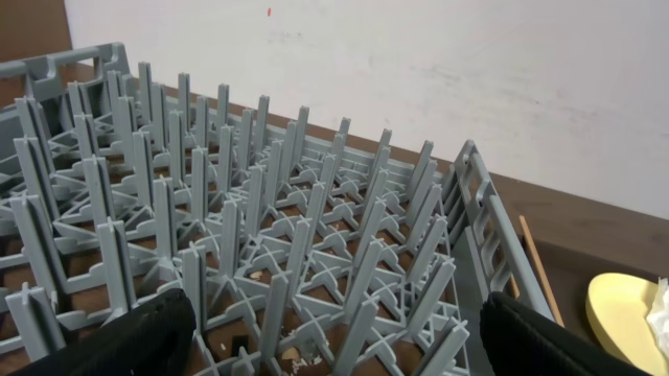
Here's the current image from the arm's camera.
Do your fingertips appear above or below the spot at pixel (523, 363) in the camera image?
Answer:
Above.
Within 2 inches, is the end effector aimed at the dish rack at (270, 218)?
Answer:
No.
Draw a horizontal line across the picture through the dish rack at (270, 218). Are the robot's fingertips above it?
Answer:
No.
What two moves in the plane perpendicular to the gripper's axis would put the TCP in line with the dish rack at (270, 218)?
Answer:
Left 3 inches; down 4 inches.
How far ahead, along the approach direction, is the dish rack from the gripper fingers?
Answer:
Approximately 9 inches.
